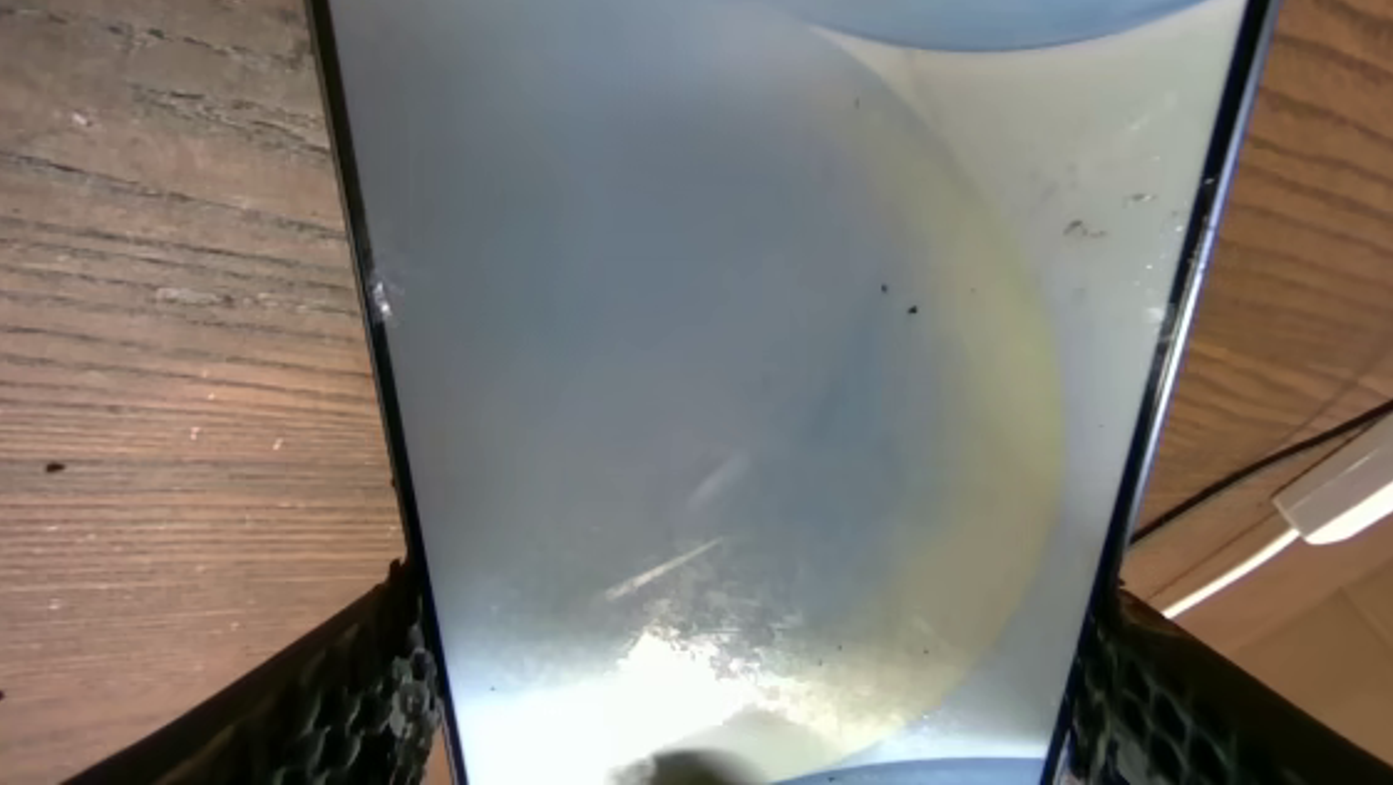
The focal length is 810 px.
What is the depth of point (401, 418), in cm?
7.9
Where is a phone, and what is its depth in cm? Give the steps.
Position in the image: (738, 314)
Endpoints: (368, 337), (1185, 337)
Size in pixels = 1185 - 368 = 817 px
Actual size ~ 7.8 cm
Depth = focal length * actual size / size in pixels = 810 * 7.8 / 817 = 7.7 cm
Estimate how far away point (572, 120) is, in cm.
6.9
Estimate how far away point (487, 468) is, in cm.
8.1
